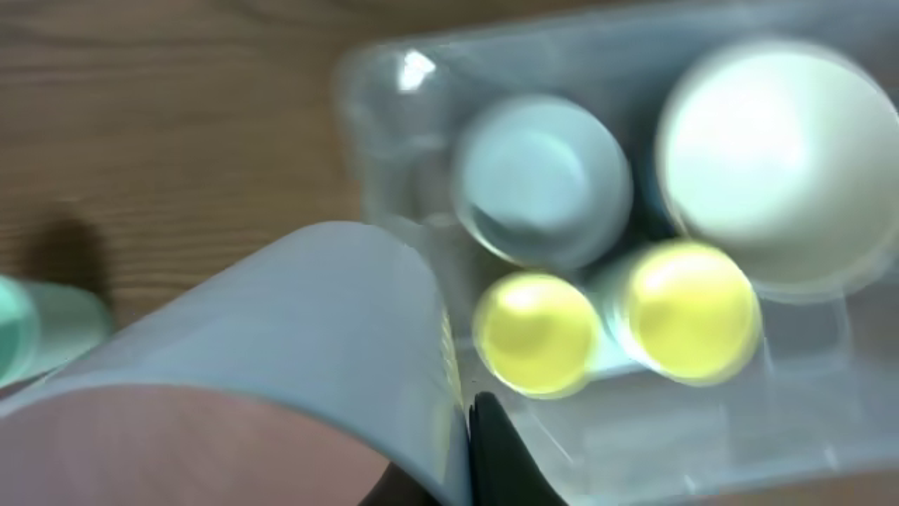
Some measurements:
Width of the yellow cup at pixel (538, 331) please. In centimeters, please. Answer: 7.9 cm
Between the container at pixel (651, 440) and the yellow cup at pixel (538, 331), which is nearer the lens? Answer: The yellow cup
